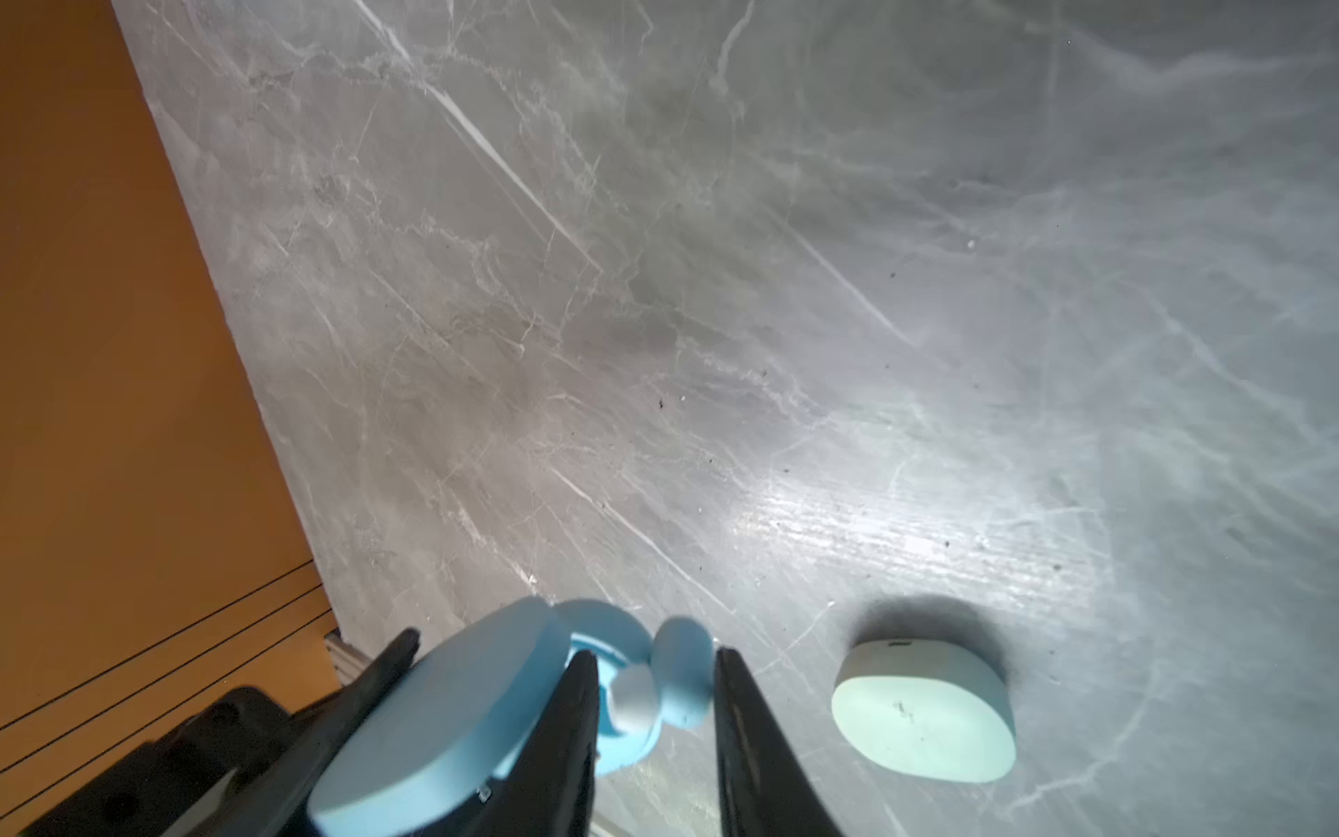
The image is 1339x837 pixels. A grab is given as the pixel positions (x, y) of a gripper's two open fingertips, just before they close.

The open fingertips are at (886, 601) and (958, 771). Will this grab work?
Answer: Yes

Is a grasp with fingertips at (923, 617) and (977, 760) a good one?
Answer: Yes

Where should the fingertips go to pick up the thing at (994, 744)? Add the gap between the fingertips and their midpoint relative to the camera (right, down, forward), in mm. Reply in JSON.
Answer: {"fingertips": [[818, 678], [1054, 704]], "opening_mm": 82, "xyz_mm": [104, 104, 182]}

